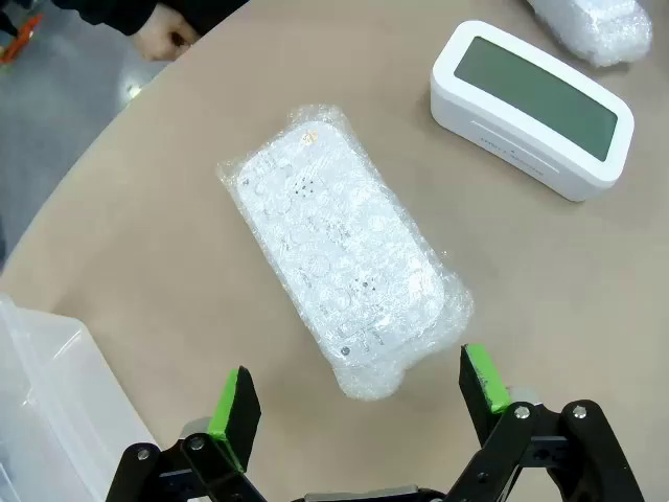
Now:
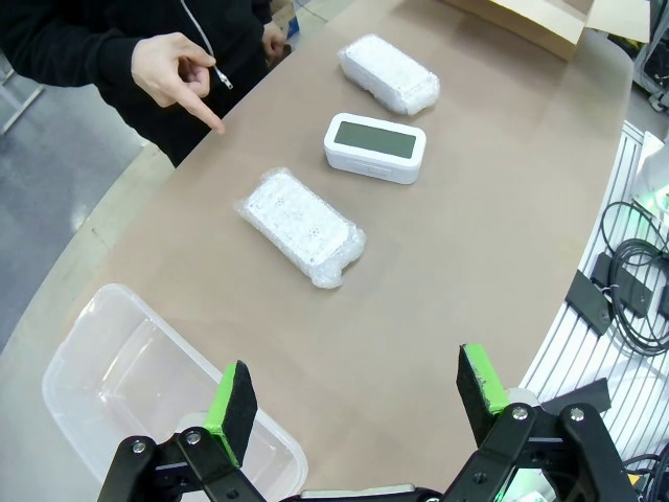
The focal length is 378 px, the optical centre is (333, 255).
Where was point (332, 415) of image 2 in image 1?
out of view
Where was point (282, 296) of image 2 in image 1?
[282, 364]
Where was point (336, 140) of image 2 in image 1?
[457, 72]
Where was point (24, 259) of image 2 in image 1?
[56, 143]
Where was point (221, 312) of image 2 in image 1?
[177, 355]
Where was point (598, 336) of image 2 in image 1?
out of view
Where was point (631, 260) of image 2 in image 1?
out of view
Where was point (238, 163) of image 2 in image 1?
[258, 79]
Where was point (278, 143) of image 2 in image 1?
[339, 53]
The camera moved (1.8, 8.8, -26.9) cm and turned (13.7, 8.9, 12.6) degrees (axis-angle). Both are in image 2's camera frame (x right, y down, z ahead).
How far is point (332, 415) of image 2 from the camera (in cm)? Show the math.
In image 1: out of view, so can't triangulate
Depth by eye ≈ 43.6 cm
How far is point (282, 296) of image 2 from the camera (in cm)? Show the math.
In image 1: (282, 364)
Lens distortion: small
With the camera's turn undone = (282, 364) rotated by (-13.7, -8.9, -12.6) degrees = (251, 493)
Shift in y = 493 − 296 = 197 px
Pixels from centre = 493 − 255 = 238 px
Depth = (focal length × move down − pixels from centre × move ahead) ÷ shift = (378 × 8.8 − 238 × (-26.9)) ÷ 197 = (3326.4 − (-6402.2)) ÷ 197 = 9728.6 ÷ 197 = 49.4 cm
